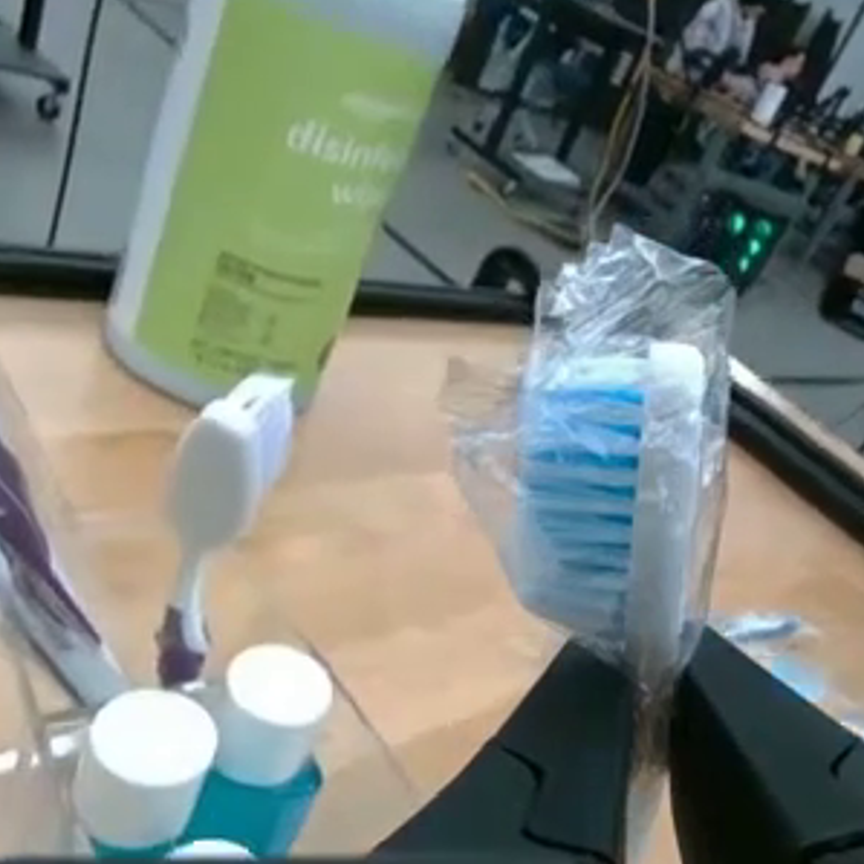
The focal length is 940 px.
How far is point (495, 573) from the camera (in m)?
0.44
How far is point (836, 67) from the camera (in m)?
4.98
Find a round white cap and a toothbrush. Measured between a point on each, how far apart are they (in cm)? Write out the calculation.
Round white cap: at (151, 738), depth ≈ 17.1 cm
Toothbrush: at (235, 440), depth ≈ 13.2 cm
Difference across the image ≈ 6.0 cm
Depth difference = 17.1 − 13.2 = 3.9 cm
Distance = √(difference across the image² + depth difference²) = √(6.0² + 3.9²) = 7.2 cm
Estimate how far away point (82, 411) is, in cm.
40.1
